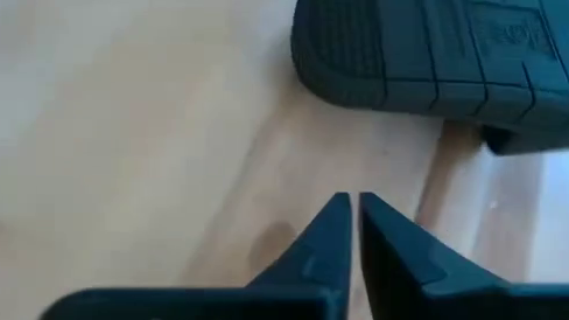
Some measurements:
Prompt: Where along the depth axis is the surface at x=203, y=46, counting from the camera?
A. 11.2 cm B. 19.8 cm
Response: B

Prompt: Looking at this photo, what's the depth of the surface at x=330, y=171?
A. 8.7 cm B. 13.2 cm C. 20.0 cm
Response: C

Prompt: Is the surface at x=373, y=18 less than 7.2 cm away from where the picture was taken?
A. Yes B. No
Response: B

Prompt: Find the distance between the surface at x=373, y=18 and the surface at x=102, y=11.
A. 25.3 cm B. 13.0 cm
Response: B

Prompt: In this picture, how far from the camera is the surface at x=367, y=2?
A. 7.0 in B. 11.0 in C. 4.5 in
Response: A

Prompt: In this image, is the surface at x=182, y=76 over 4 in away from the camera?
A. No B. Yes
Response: B

